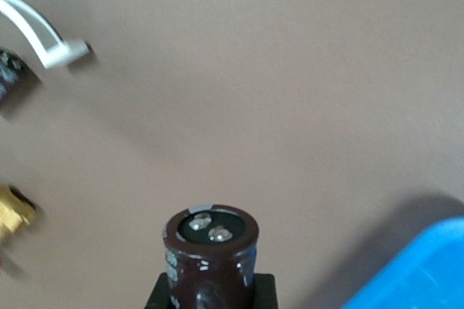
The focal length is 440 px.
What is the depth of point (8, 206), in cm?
33.8
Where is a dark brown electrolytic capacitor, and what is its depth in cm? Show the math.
Location: (210, 241)
Endpoints: (173, 304), (251, 304)
Apparent span = 251 − 173 = 78 px
True span ≈ 2.4 cm
Distance from the camera = focal length × true span ÷ apparent span = 440 × 2.4 ÷ 78 = 13.5 cm
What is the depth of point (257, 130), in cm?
31.7
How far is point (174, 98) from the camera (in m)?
0.322
